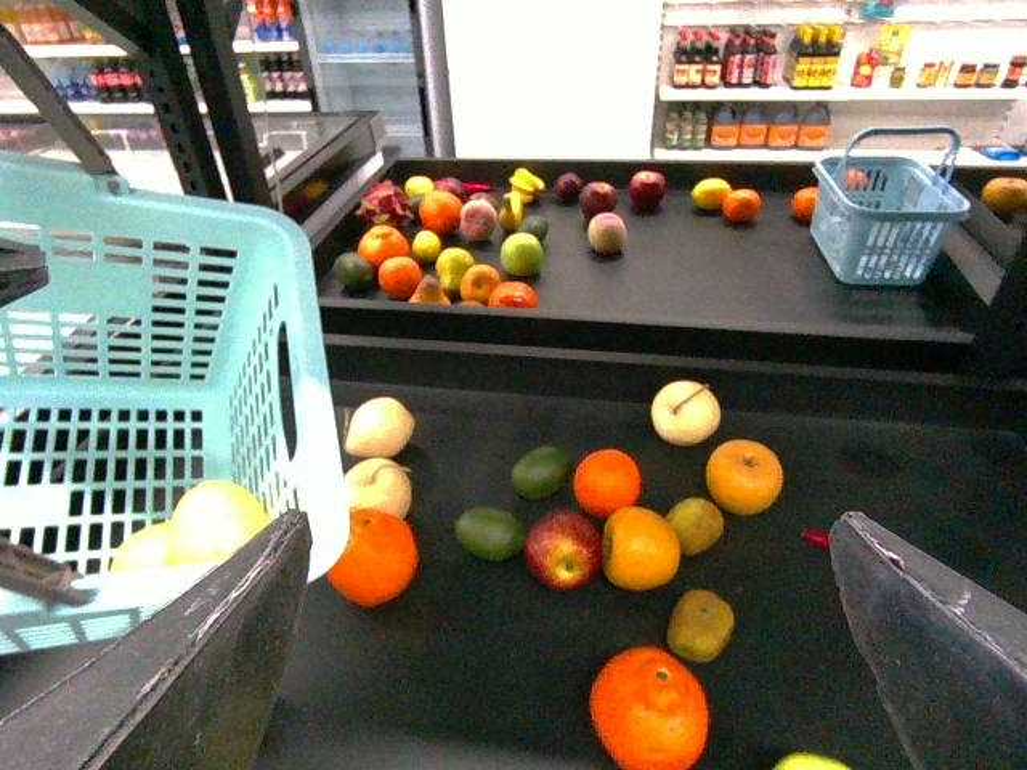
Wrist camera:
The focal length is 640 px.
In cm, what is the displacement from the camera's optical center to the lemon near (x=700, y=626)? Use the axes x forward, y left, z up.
(62.0, -18.2, -22.8)
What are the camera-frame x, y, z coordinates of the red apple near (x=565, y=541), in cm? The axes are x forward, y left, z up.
(67.3, -5.5, -15.6)
